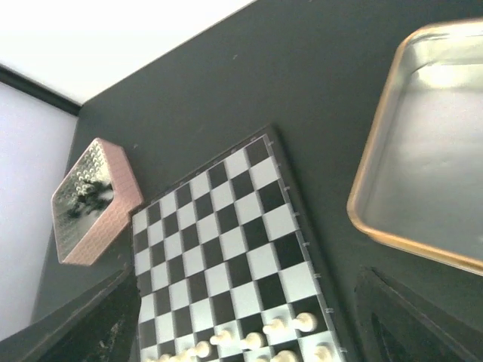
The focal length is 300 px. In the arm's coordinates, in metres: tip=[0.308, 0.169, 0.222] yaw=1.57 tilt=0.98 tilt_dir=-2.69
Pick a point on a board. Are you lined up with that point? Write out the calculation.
Board: pixel (223, 262)
Where the gripper would land if it went straight down: (375, 296)
Gap right in the image ≈ -0.157 m
Gap up in the image ≈ 0.039 m
Image right, in the arm's axes = (cos(yaw), sin(yaw)) = (cos(1.57), sin(1.57)) = (0.001, 1.000)
Image up, in the arm's axes = (-sin(yaw), cos(yaw)) = (-1.000, 0.001)
Move = gap right × image right + gap up × image up = -0.157 × (0.001, 1.000) + 0.039 × (-1.000, 0.001) = (-0.039, -0.157) m
New position = tip + move = (0.308, 0.169) + (-0.039, -0.157) = (0.269, 0.012) m
Length of the move = √((-0.039)² + (-0.157)²) = 0.162 m
Lined up (within 0.02 m)? 0.162 ≥ 0.02, so no
